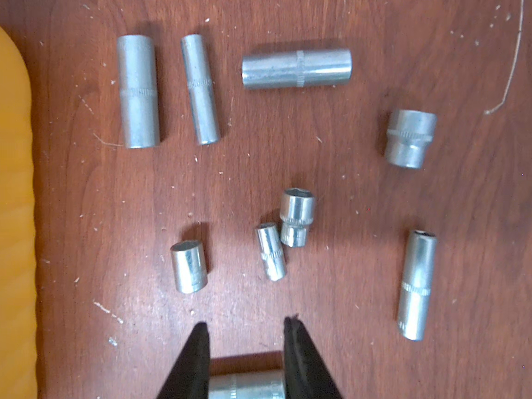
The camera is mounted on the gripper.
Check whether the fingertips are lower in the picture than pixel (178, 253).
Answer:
Yes.
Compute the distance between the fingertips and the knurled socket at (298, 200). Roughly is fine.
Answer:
Distance is 6 cm.
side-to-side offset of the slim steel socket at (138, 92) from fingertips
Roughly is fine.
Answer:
It comes to 5 cm to the left.
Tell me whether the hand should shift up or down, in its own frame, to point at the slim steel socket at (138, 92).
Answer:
The gripper should go up.
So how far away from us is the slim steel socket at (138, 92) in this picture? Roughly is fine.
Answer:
14 cm or so.
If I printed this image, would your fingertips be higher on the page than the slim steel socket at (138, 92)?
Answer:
No.
